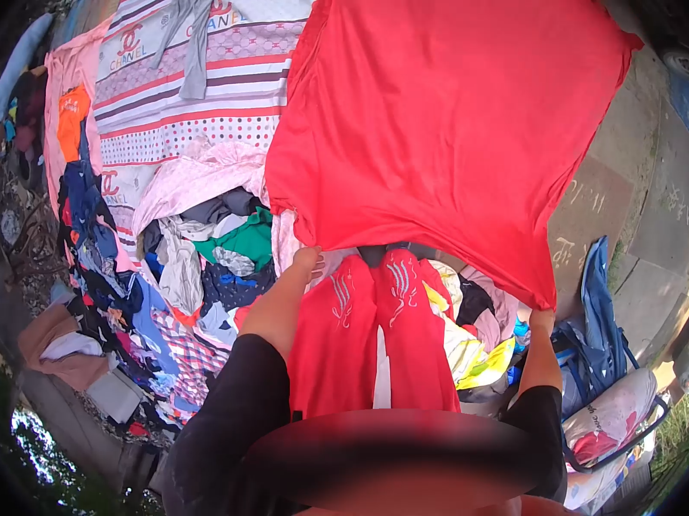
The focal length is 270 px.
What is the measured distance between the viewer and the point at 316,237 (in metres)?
0.726

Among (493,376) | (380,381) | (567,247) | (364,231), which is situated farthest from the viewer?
(493,376)

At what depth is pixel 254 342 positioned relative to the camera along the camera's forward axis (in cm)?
39.7

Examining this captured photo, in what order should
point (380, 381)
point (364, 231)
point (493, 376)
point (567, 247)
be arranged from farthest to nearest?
point (493, 376) > point (567, 247) > point (364, 231) > point (380, 381)

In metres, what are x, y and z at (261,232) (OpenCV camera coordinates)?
(-0.289, -0.086, 0.880)

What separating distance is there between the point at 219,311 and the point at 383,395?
754 mm

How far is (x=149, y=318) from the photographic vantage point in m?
1.507

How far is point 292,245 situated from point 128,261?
122.9cm

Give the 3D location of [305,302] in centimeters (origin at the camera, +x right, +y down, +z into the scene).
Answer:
(-13.4, 15.3, 89.0)

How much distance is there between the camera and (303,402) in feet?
2.080

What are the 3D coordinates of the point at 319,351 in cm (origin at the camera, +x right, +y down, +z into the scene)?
(-7.6, 28.3, 76.4)

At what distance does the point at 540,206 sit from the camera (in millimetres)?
823

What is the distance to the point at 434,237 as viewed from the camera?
82.3 cm

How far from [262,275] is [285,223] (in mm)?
206

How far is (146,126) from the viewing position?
874 millimetres

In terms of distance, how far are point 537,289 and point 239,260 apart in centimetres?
98.0

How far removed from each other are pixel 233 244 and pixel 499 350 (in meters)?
1.200

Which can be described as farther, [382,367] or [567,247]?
[567,247]

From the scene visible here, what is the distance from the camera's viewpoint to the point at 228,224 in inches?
34.42

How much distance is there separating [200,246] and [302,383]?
633mm

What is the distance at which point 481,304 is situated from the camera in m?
1.023

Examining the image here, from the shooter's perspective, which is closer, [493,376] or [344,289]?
[344,289]
